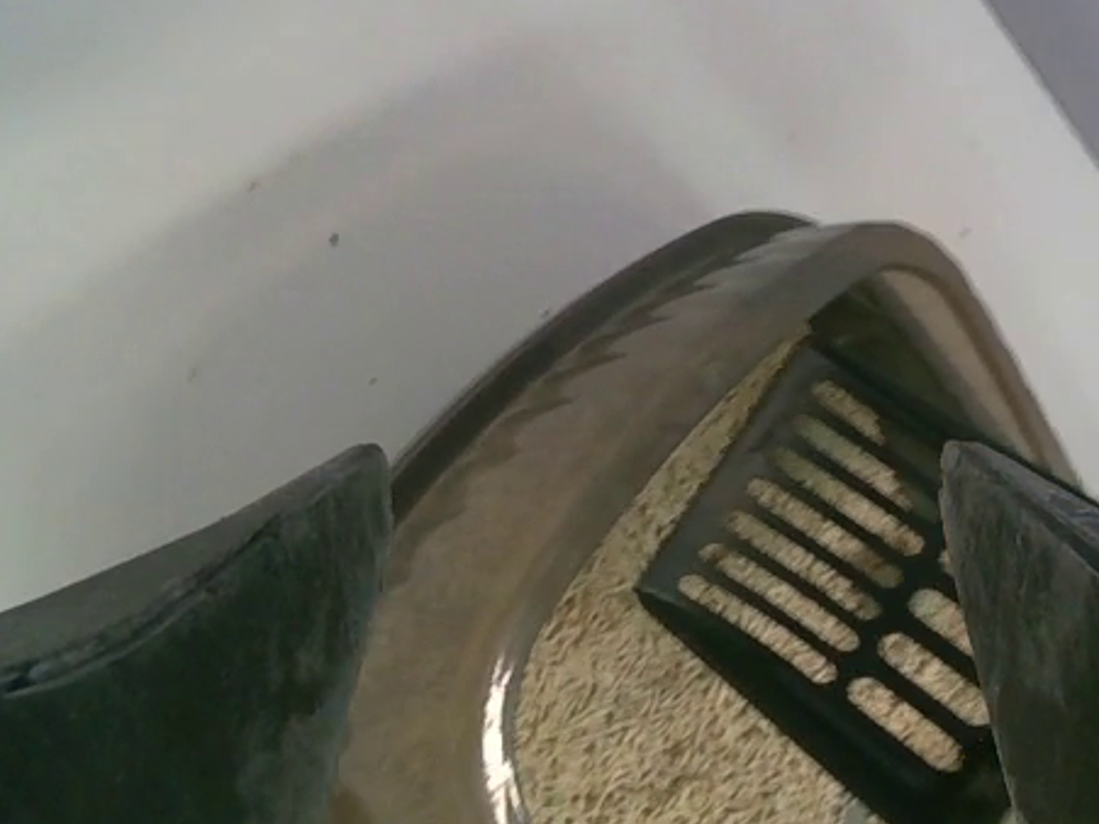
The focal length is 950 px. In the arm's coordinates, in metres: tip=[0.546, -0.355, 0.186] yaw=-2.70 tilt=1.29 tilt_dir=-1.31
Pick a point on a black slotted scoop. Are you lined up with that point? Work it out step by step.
Black slotted scoop: pixel (802, 578)
Going straight down, the gripper lands at: (523, 524)
Offset right in the image: about 0.099 m
Offset up in the image: about -0.001 m
Image right, in the arm's axes = (cos(yaw), sin(yaw)) = (cos(-2.70), sin(-2.70)) = (-0.904, -0.427)
Image up, in the arm's axes = (-sin(yaw), cos(yaw)) = (0.427, -0.904)
Move = offset right * image right + offset up * image up = 0.099 * (-0.904, -0.427) + (-0.001) * (0.427, -0.904) = (-0.090, -0.041) m
Goal = tip + move = (0.546, -0.355) + (-0.090, -0.041) = (0.456, -0.396) m
Length of the move = sqrt((-0.090)^2 + (-0.041)^2) = 0.099 m
Lined up (within 0.02 m)? 0.099 >= 0.02, so no
